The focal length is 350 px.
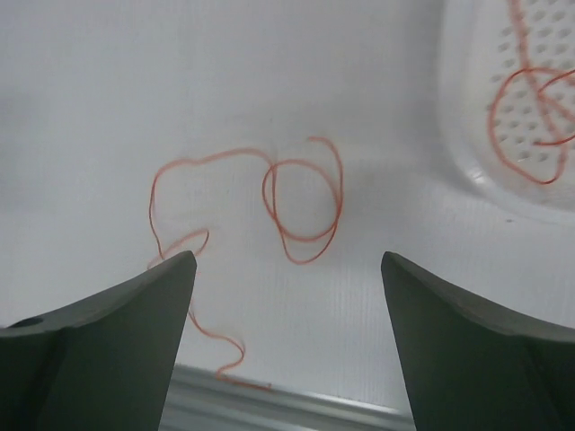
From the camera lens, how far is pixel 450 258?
0.955 feet

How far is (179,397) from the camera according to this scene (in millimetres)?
393

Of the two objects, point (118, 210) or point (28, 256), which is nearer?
point (118, 210)

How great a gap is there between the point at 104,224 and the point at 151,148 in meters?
0.105

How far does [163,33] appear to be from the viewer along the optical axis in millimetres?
337

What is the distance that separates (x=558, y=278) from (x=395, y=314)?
22.0 cm

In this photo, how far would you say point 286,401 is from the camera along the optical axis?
0.355m

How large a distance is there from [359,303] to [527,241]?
14.4 centimetres

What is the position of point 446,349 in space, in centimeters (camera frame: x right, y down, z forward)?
(4.1, 3.3, 8.9)

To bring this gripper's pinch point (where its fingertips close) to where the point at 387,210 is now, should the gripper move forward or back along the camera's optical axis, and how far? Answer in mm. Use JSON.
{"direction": "forward", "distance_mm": 151}

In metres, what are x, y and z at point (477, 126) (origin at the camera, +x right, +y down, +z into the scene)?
(0.147, -0.073, 0.270)

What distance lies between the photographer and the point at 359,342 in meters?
0.324

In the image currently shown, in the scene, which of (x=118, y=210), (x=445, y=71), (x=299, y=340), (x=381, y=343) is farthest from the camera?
(x=118, y=210)

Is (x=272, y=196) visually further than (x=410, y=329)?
Yes

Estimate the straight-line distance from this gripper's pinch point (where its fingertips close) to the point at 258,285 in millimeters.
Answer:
203

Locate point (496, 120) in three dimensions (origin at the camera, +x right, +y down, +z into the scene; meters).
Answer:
(0.159, -0.076, 0.266)

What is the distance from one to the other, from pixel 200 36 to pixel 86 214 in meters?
0.231

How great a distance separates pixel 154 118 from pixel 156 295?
29.3cm

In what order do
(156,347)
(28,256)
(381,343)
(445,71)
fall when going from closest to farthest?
1. (156,347)
2. (445,71)
3. (381,343)
4. (28,256)

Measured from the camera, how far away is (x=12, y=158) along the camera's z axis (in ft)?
1.358

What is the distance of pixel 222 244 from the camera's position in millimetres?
350

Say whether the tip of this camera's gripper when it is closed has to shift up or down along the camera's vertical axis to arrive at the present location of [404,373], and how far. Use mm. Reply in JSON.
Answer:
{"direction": "down", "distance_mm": 36}

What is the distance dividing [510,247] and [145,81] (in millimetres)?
368

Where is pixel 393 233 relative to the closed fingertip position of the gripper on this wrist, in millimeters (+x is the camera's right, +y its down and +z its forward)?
(92, -6, 152)

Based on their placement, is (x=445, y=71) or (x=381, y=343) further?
(x=381, y=343)

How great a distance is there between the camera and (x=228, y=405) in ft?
1.232

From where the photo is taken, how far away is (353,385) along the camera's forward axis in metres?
0.331
